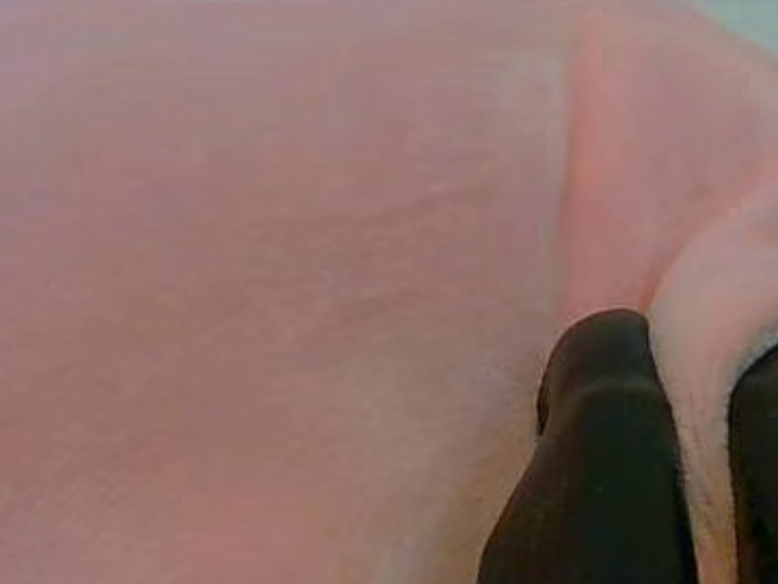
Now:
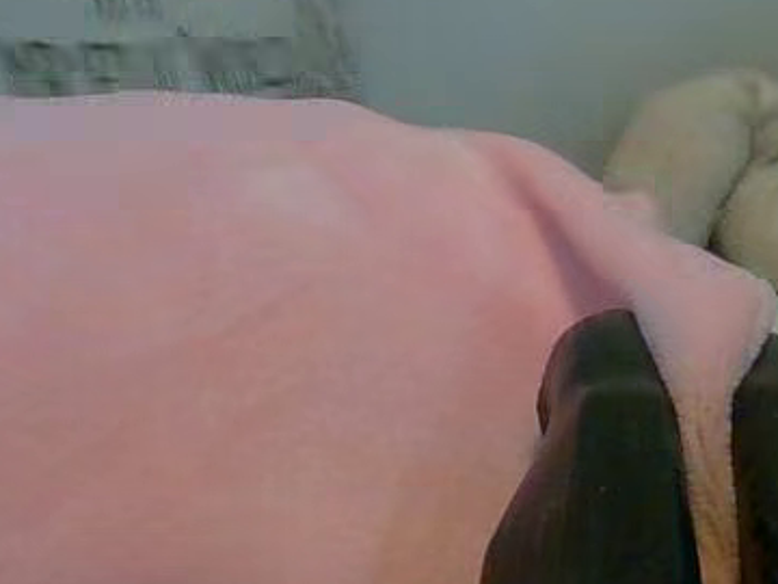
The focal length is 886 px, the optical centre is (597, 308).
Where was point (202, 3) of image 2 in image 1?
out of view
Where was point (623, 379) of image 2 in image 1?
on the gripper
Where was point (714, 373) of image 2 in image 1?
moved
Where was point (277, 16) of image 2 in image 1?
out of view
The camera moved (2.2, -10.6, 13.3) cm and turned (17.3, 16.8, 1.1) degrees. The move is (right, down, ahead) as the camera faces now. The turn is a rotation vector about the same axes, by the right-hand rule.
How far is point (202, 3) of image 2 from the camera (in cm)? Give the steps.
Match in image 1: out of view, so can't triangulate
Estimated depth ≈ 85.4 cm
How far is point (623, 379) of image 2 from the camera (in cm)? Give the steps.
Match in image 1: it moves with the camera, so can't triangulate
Estimated depth ≈ 7.6 cm
